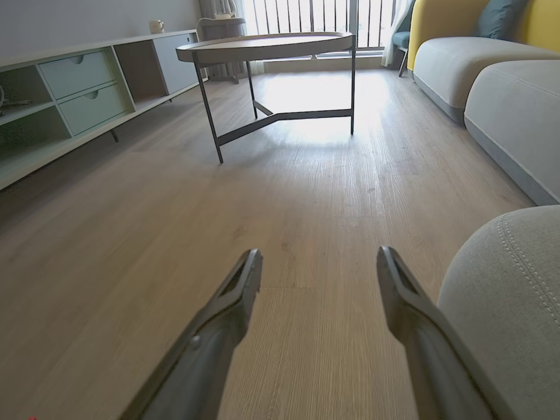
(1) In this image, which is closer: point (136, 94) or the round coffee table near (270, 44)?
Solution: The round coffee table near (270, 44).
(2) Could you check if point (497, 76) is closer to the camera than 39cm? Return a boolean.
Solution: False
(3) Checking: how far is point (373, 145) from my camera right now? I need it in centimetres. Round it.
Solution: Roughly 131cm.
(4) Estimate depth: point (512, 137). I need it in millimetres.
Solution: Roughly 844mm.
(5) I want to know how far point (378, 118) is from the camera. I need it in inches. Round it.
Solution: Roughly 63in.
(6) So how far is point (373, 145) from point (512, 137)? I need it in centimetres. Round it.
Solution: Roughly 57cm.
